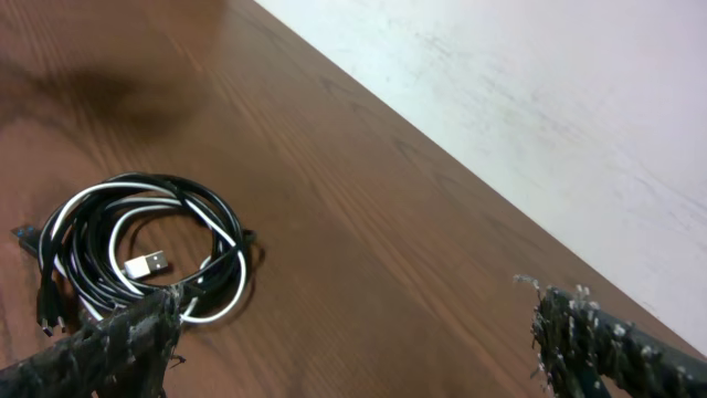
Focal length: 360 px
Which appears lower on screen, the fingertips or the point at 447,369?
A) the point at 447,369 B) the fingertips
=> A
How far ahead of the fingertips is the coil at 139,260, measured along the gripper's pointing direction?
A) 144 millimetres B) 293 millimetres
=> A
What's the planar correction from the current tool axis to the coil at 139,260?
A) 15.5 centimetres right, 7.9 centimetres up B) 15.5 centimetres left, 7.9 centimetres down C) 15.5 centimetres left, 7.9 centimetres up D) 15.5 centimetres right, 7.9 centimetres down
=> B
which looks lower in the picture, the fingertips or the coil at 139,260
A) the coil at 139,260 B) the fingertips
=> B
